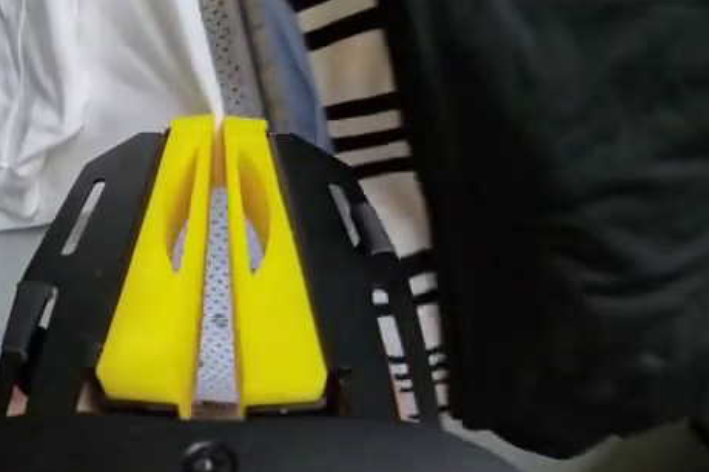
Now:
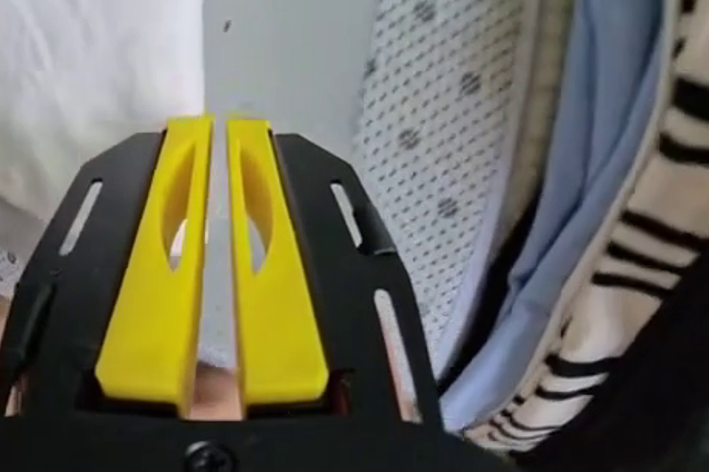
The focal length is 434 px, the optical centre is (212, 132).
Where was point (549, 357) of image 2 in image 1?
hidden
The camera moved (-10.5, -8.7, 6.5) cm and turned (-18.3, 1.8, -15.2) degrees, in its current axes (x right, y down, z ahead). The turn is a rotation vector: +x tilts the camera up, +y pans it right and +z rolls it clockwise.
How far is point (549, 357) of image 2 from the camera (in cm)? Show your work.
Match in image 1: hidden, so can't triangulate
Depth by eye: about 15.3 cm
